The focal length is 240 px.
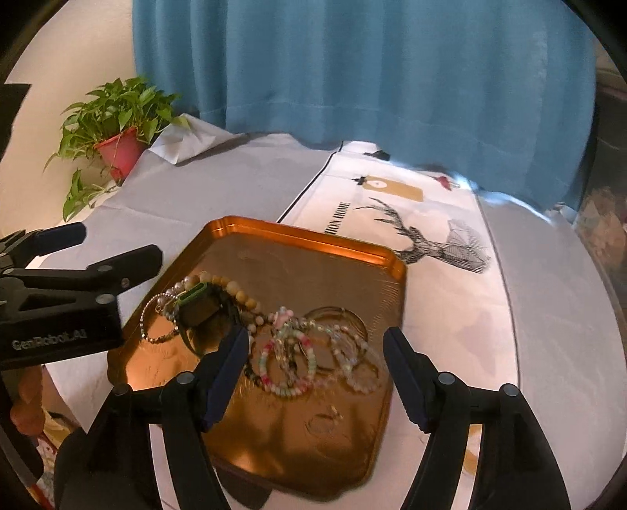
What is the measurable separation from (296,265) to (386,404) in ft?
0.565

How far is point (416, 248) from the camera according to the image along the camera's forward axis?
29.2cm

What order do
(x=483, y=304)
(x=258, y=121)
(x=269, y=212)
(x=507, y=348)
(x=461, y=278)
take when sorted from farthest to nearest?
(x=258, y=121), (x=269, y=212), (x=461, y=278), (x=483, y=304), (x=507, y=348)

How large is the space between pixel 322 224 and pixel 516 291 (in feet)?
0.944

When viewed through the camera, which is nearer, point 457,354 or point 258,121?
point 457,354

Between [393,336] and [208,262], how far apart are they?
24.1cm

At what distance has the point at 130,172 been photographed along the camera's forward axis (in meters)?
0.468

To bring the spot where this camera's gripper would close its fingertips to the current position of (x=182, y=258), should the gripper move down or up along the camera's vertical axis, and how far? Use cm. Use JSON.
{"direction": "up", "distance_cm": 4.5}

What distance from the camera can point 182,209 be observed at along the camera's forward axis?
363mm

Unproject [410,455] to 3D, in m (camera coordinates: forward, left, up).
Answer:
(0.129, -0.072, -0.142)

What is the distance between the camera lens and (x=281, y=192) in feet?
1.285

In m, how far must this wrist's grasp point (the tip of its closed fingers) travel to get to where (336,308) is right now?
0.102

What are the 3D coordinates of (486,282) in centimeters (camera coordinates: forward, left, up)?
(25.0, -21.8, -2.1)

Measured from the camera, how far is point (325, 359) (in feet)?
0.630

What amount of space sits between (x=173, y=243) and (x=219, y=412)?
0.296m

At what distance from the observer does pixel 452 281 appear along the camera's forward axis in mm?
252

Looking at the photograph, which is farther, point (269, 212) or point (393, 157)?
point (393, 157)

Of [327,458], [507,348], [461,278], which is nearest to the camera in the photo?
[327,458]

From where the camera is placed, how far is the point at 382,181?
42.7 centimetres

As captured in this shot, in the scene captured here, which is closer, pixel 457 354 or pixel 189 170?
pixel 457 354

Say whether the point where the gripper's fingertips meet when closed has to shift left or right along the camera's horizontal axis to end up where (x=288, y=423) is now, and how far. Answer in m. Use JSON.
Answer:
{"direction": "left", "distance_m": 0.021}

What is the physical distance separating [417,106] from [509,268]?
0.333m

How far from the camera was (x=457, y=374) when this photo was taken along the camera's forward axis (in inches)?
6.81

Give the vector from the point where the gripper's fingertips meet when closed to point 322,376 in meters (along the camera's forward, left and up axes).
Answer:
(0.051, -0.006, -0.053)

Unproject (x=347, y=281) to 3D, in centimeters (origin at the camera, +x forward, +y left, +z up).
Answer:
(25.4, -3.6, -1.7)

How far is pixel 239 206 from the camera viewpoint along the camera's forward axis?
1.183 feet

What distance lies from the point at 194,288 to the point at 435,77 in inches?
20.18
